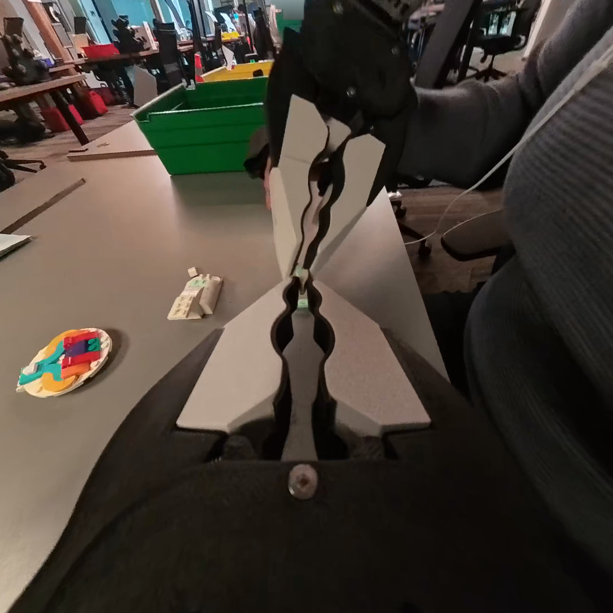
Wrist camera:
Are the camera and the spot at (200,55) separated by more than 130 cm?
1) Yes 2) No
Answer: 1) Yes
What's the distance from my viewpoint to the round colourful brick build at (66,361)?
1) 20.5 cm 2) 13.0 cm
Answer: 1) 20.5 cm
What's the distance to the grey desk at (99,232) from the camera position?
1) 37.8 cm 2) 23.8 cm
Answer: 1) 37.8 cm
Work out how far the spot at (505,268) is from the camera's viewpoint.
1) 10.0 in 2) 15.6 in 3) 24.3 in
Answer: 1) 10.0 in
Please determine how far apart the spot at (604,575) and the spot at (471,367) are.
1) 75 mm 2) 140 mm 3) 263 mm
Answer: 2) 140 mm
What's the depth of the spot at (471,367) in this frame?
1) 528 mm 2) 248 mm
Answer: 2) 248 mm
